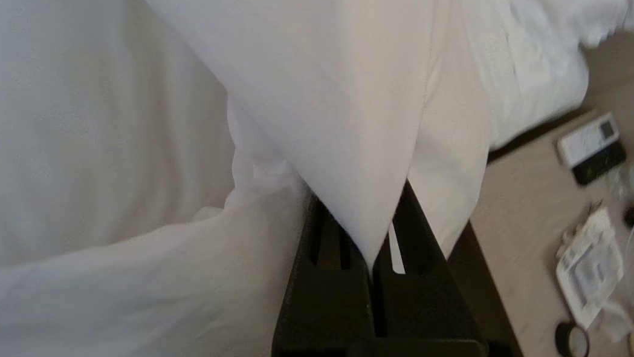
Query: Is point (523, 25) more in the foreground than the white-and-black handset at (591, 149)? (Y/N)
Result: Y
Query: How far is point (580, 22) from me, looking through this camera (m)?
Result: Roughly 0.588 m from the viewpoint.
Query: Depth to point (502, 181), please. Measure in m.
Result: 0.609 m from the camera.
Query: Tell me the distance from the viewpoint to point (540, 173). Measure in m.
Result: That's 0.655 m.
